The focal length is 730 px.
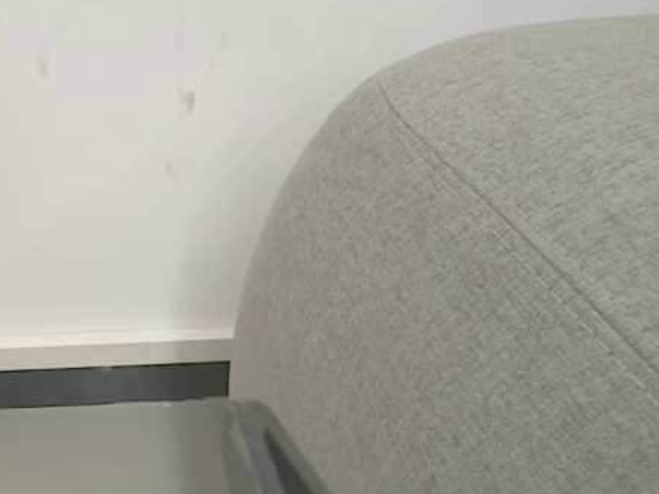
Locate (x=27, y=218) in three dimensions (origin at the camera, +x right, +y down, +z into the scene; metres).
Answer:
(-0.195, -0.022, 0.455)

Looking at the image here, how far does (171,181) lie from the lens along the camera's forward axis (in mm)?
473

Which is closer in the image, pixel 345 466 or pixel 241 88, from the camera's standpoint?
pixel 345 466

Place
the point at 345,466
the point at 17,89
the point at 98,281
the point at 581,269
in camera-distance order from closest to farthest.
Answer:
the point at 581,269, the point at 345,466, the point at 17,89, the point at 98,281

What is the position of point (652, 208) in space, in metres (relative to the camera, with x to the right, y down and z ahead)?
(0.077, -0.008, 0.214)

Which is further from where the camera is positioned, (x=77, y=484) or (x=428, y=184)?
(x=77, y=484)

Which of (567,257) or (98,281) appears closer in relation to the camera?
(567,257)

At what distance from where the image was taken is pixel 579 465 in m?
0.178

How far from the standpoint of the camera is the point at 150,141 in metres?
0.455

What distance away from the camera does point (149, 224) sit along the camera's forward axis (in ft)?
1.586

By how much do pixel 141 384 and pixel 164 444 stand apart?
5.1 centimetres

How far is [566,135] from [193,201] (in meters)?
0.283

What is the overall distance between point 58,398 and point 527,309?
0.421 meters

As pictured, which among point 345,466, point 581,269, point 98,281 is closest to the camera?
point 581,269

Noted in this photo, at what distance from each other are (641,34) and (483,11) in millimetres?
188

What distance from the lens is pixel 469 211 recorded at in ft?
0.788

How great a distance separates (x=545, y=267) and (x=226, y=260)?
32.8 cm

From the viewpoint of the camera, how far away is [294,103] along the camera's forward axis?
0.472m

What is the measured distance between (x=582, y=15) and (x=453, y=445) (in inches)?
14.12

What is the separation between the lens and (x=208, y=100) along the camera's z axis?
45.4cm

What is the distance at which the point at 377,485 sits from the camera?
0.756 ft

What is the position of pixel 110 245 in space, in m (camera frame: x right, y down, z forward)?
(-0.146, -0.003, 0.483)

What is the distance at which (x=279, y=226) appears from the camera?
342mm
